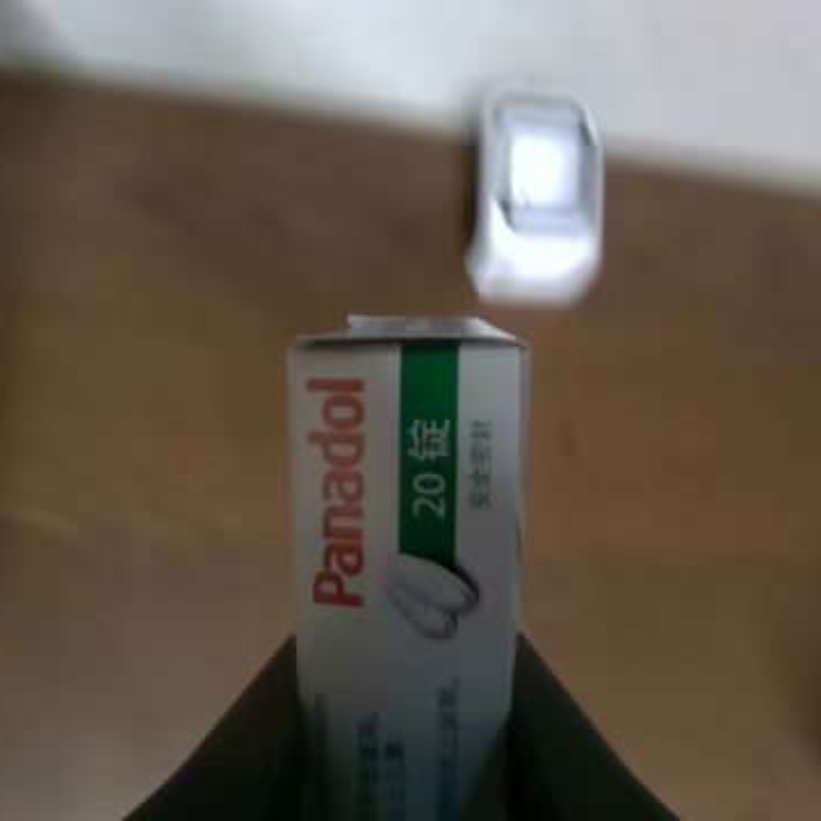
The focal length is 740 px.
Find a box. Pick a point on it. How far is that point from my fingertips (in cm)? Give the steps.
Where the fingertips would meet: at (386, 674), depth ~ 9.5 cm
Box: at (411, 386), depth ~ 6.9 cm
Forward = object depth - fingertip depth = 6.9 - 9.5 = -2.6 cm
Right of the fingertips ~ 0.3 cm
Down from the fingertips ~ -3.6 cm
Straight-line distance = sqrt(forward**2 + right**2 + down**2) = sqrt((-2.6)**2 + 0.3**2 + (-3.6)**2) = 4.5 cm
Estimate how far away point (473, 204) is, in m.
0.618
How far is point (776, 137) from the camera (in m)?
0.641
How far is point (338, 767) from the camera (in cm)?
7.6
